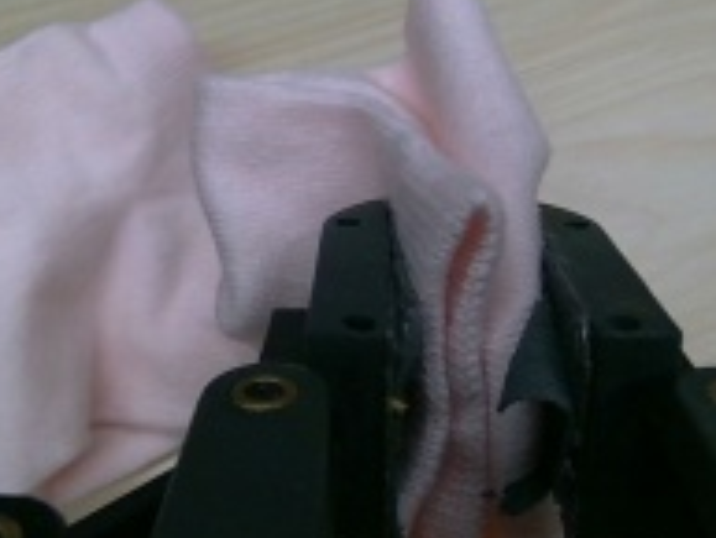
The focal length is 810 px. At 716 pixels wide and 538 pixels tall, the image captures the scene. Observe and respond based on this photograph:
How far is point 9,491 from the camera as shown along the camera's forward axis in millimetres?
143

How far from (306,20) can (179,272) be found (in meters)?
0.084

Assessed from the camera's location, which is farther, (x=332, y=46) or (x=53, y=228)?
(x=332, y=46)

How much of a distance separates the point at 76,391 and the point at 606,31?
151 millimetres

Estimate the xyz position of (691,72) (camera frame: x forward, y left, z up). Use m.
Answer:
(0.193, -0.082, 0.049)

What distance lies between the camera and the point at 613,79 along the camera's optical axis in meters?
0.194

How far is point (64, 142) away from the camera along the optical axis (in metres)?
0.157

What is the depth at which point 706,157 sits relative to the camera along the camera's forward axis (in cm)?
18.3

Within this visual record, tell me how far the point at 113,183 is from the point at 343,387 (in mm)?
100

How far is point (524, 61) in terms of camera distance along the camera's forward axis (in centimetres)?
19.9

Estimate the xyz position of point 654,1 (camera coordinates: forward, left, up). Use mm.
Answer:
(204, -77, 70)

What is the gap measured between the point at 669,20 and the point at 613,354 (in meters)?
0.156

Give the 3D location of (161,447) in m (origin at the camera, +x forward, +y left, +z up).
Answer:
(0.166, 0.040, -0.036)

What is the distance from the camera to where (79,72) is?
6.32 inches

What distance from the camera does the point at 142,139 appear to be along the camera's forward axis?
163 mm

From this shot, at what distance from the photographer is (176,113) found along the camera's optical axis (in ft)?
0.550

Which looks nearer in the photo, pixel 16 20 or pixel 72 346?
pixel 72 346

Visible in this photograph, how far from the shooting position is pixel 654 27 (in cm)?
20.0

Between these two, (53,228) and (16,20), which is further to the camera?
(16,20)
